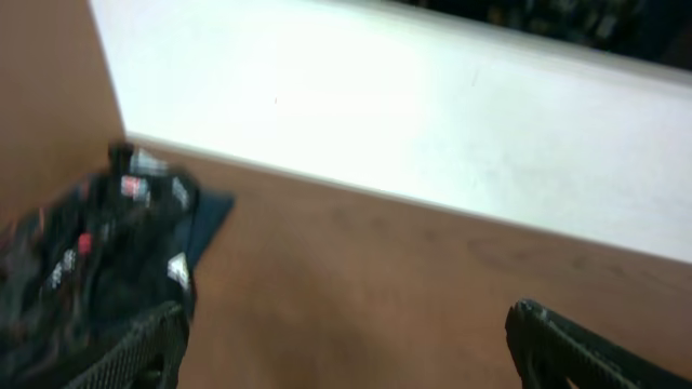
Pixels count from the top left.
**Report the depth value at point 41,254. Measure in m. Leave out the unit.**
0.517

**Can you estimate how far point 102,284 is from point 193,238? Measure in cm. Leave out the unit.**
14.4

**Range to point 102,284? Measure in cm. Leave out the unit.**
49.7

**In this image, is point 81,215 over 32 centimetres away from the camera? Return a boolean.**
true

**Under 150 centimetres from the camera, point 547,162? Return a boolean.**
true

